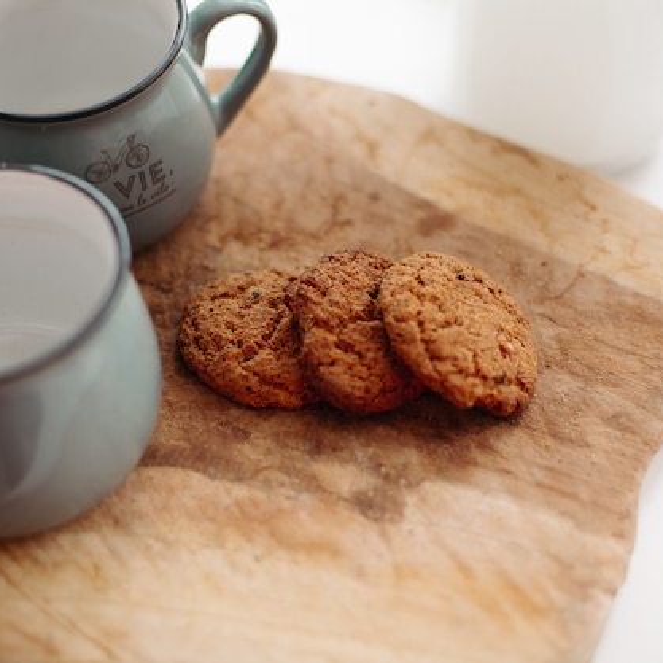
distance from camera to the round cookie located at (460, 333)? [cm] Answer: 51.1 cm
How long is the round cookie located at (460, 333) in actual size? [cm] Answer: 5.8 cm
